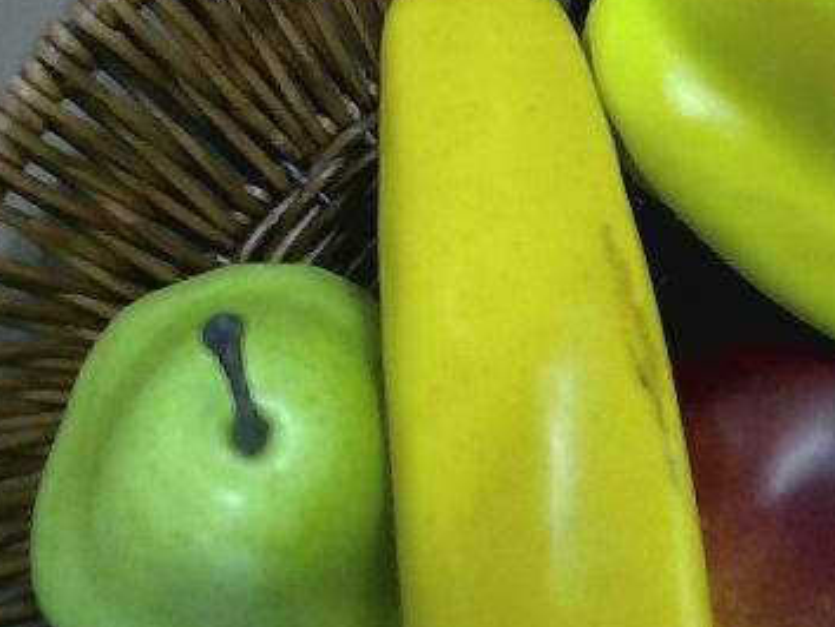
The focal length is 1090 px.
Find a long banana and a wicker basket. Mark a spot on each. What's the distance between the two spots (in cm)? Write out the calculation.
Long banana: pixel (555, 592), depth ~ 11.9 cm
Wicker basket: pixel (182, 123), depth ~ 20.9 cm
Gap in the image plane ~ 8.8 cm
Depth gap = 20.9 - 11.9 = 9.0 cm
Straight-line distance = sqrt(gap in the image plane**2 + depth gap**2) = sqrt(8.8**2 + 9.0**2) = 12.6 cm
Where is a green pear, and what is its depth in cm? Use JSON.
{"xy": [215, 545], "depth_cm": 14.5}
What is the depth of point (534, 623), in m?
0.119
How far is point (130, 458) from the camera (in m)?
0.150
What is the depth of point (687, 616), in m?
0.122
